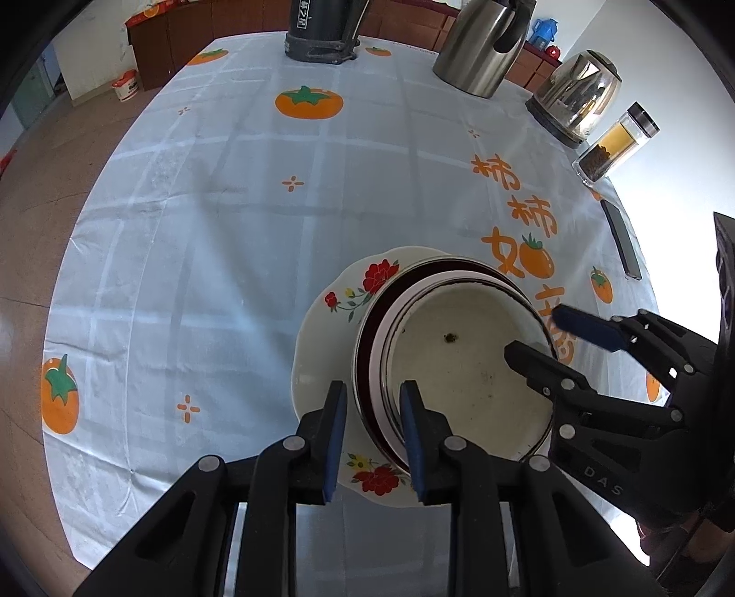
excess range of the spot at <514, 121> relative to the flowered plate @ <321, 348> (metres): 0.213
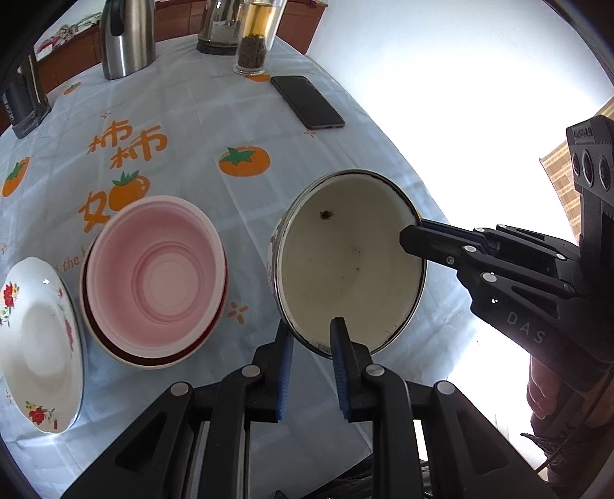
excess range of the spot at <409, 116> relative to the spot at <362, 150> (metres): 0.763
